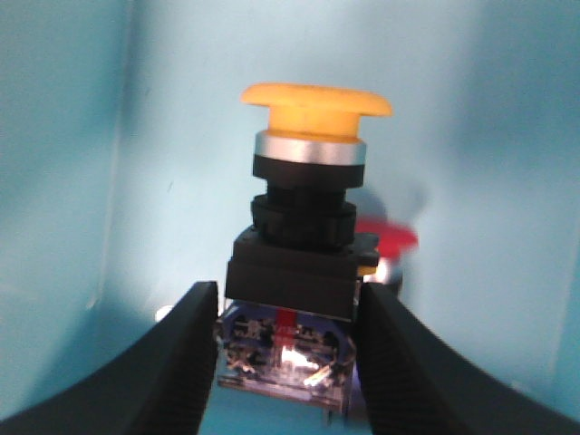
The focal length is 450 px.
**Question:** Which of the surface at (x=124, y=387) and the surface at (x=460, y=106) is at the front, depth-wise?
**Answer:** surface at (x=124, y=387)

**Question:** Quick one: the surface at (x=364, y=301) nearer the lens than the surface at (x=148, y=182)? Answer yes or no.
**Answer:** yes

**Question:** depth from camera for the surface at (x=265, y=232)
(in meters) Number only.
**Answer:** 0.109

